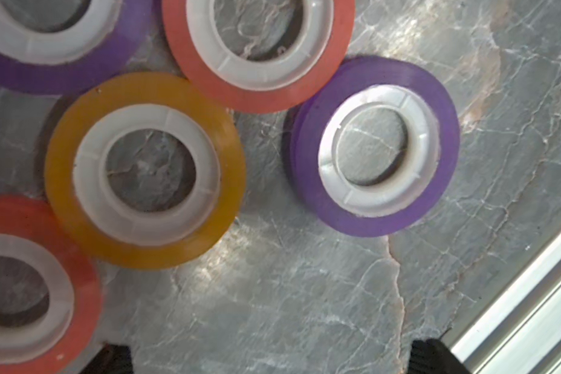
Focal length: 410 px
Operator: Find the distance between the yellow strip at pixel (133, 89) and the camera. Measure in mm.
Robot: 113
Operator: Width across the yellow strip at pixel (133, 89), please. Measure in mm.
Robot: 56
